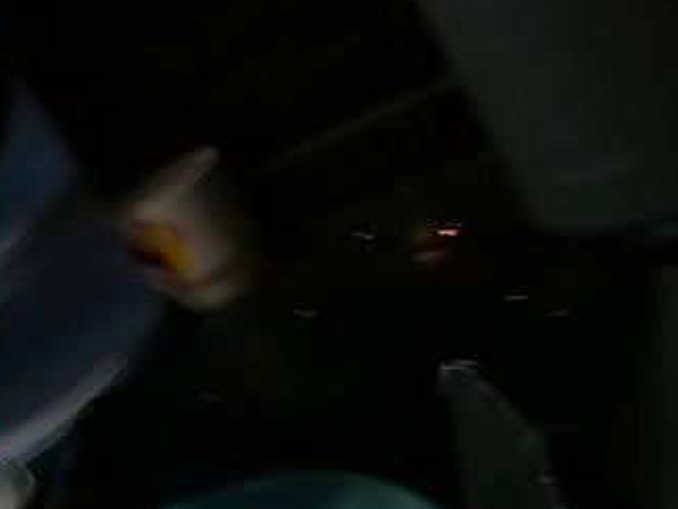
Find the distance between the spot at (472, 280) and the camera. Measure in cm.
Approx. 40.5 cm
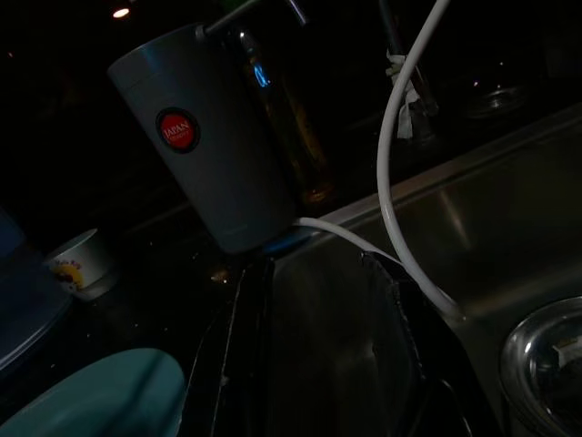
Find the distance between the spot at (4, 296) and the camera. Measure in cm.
Approx. 47.2 cm
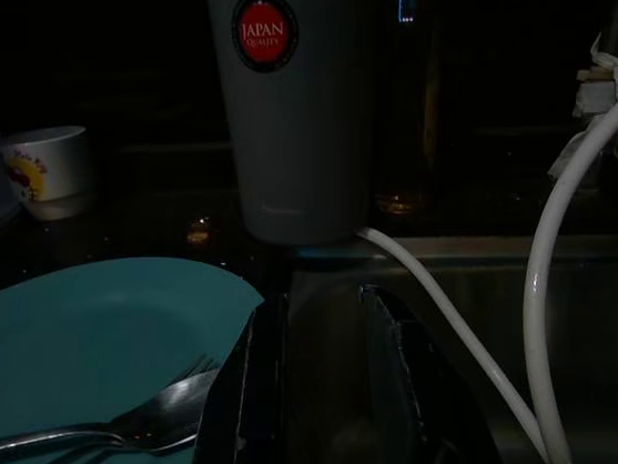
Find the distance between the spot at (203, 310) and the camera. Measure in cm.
Approx. 27.2 cm
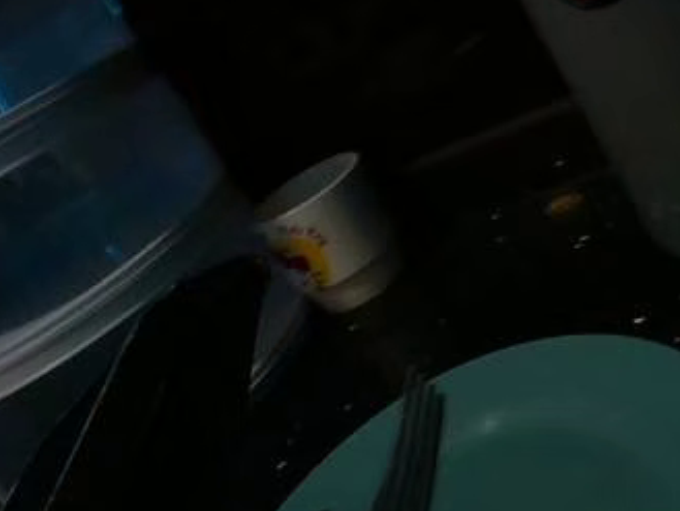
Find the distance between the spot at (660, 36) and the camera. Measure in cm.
Approx. 31.9 cm
